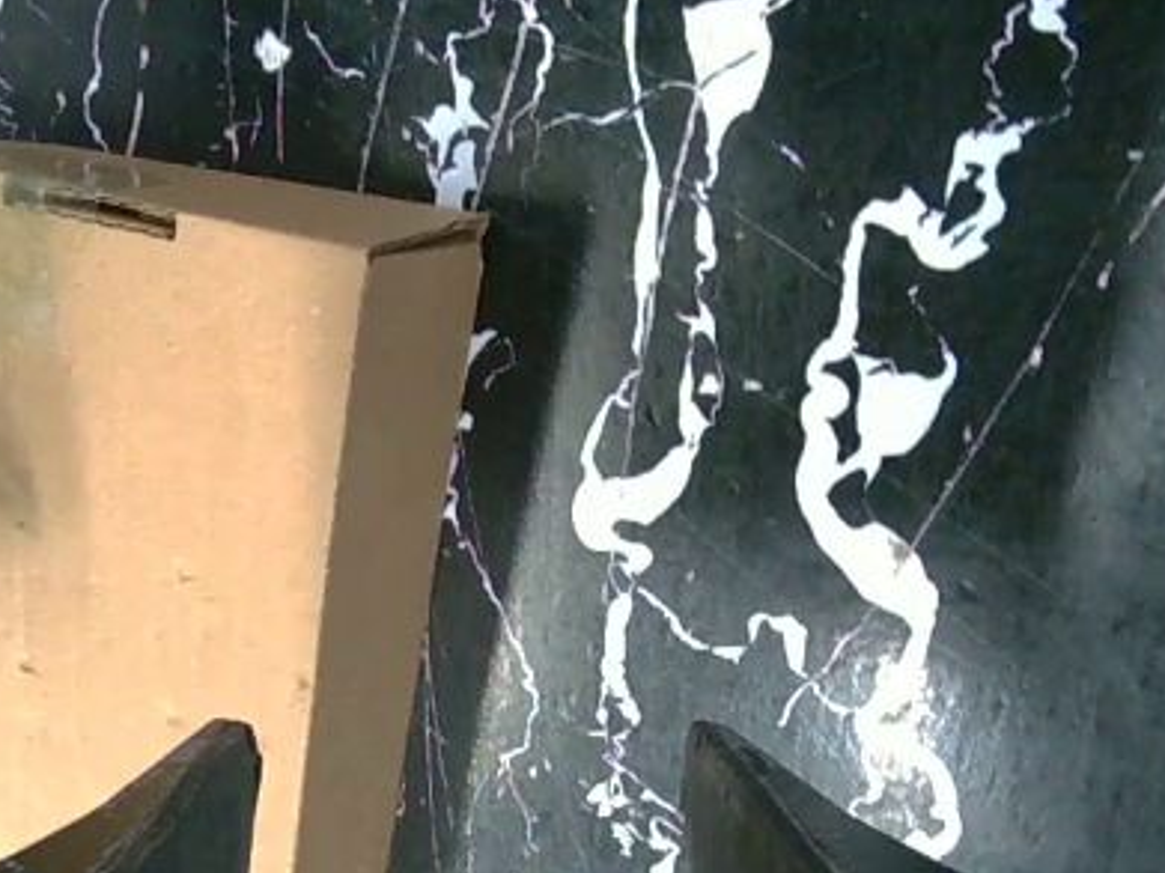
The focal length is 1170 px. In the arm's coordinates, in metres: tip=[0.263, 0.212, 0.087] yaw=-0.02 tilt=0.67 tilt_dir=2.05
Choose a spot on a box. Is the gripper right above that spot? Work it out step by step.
Box: pixel (168, 385)
Going straight down, the gripper lands at: (624, 598)
Gap right in the image ≈ -0.057 m
Gap up in the image ≈ 0.043 m
Image right, in the arm's axes = (cos(yaw), sin(yaw)) = (cos(-0.02), sin(-0.02)) = (1.000, -0.020)
Image up, in the arm's axes = (-sin(yaw), cos(yaw)) = (0.020, 1.000)
Move = gap right * image right + gap up * image up = -0.057 * (1.000, -0.020) + 0.043 * (0.020, 1.000) = (-0.056, 0.044) m
New position = tip + move = (0.263, 0.212) + (-0.056, 0.044) = (0.207, 0.256) m
Distance to move = sqrt((-0.056)^2 + 0.044^2) = 0.071 m
Lined up (within 0.02 m)? 0.071 >= 0.02, so no
